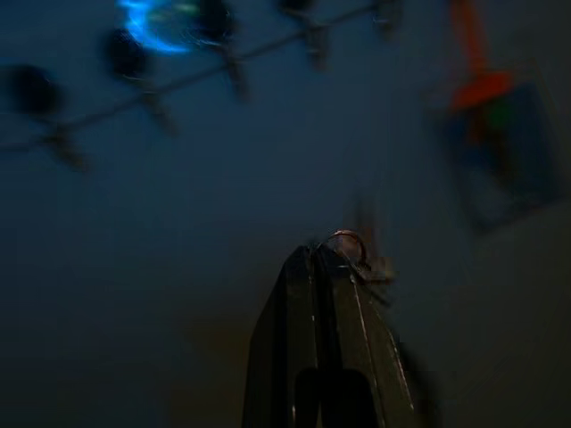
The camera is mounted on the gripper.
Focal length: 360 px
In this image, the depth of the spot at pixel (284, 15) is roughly 15 cm.
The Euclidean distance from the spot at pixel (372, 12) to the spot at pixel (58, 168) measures 15 cm.
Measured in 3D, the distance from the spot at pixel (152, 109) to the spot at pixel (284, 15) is 7 cm.
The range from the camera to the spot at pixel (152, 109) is 15 cm.
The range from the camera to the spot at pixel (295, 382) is 7 cm.
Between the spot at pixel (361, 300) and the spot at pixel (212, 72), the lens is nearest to the spot at pixel (361, 300).
